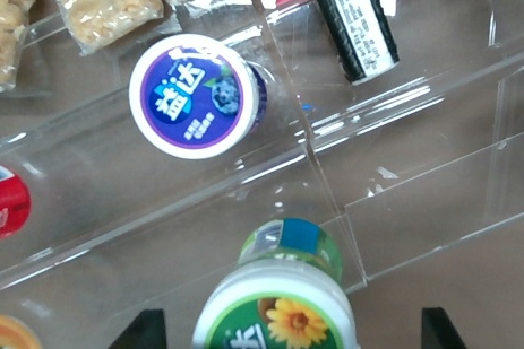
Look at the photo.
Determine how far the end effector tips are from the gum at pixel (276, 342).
17 mm
